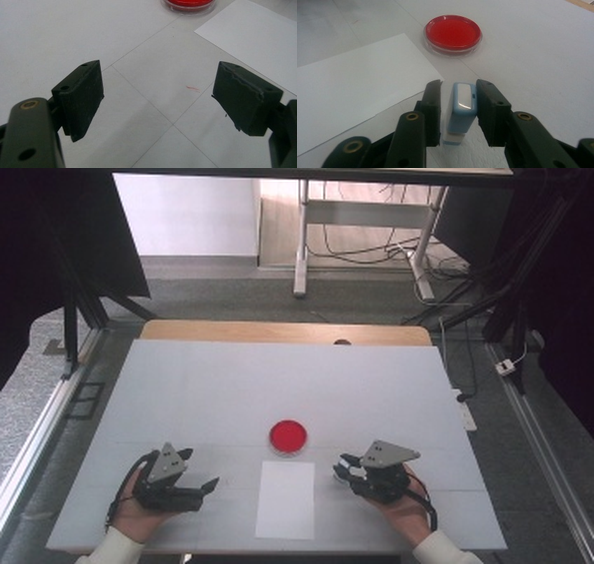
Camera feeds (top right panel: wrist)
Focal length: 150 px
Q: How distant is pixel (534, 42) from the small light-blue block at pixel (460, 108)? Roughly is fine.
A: Best guess: 20 centimeters.
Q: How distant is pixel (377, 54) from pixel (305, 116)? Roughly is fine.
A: Best guess: 10 centimeters.
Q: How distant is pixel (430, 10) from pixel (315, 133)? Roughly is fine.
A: Best guess: 23 centimeters.
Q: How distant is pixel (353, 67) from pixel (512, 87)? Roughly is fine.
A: Best guess: 19 centimeters.
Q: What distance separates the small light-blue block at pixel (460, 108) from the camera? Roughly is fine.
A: Estimated at 8 centimeters.
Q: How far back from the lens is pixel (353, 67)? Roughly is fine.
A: Roughly 18 centimeters from the viewpoint.
